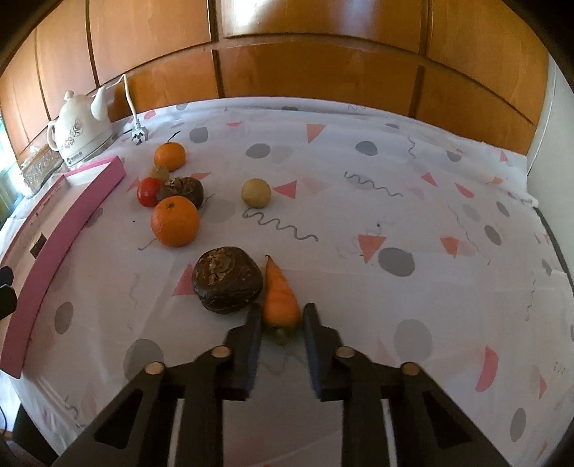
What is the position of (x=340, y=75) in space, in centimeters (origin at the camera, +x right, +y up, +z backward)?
(10.6, 31.5, -29.6)

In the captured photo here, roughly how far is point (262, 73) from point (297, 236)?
35.8 cm

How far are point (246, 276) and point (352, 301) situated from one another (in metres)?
0.067

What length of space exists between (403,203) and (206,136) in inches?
10.34

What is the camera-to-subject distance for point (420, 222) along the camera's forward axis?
174 mm

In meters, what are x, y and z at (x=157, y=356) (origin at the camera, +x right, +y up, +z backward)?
(-0.073, -0.062, -0.104)

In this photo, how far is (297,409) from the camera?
0.296 ft

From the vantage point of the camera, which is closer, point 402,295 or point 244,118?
point 402,295

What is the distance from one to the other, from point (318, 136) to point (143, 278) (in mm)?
246

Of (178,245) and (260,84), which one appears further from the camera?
(260,84)

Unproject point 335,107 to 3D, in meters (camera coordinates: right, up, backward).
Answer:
(0.097, 0.258, -0.329)

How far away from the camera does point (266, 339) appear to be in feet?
0.379

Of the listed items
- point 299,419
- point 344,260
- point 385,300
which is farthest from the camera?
point 344,260

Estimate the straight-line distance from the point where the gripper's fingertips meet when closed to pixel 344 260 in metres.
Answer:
0.056

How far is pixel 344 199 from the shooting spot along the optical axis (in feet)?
0.636

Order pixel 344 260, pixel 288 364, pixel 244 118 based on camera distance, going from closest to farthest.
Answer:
1. pixel 288 364
2. pixel 344 260
3. pixel 244 118

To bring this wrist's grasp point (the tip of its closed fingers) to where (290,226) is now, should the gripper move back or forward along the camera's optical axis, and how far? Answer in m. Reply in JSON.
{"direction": "forward", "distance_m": 0.042}

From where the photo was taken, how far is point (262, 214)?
0.596ft

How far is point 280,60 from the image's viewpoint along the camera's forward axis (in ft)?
0.952

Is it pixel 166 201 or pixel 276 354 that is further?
pixel 166 201

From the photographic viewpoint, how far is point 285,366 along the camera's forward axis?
106mm

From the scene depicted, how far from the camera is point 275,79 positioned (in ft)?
1.062

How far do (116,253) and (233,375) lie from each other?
15.8 centimetres

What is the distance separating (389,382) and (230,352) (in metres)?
0.059

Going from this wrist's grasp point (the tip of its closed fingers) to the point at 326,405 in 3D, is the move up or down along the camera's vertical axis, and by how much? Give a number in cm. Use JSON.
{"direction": "down", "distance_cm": 4.2}

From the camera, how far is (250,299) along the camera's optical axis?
0.122 m

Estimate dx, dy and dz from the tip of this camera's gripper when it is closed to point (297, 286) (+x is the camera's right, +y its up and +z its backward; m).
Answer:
(0.009, 0.014, -0.009)
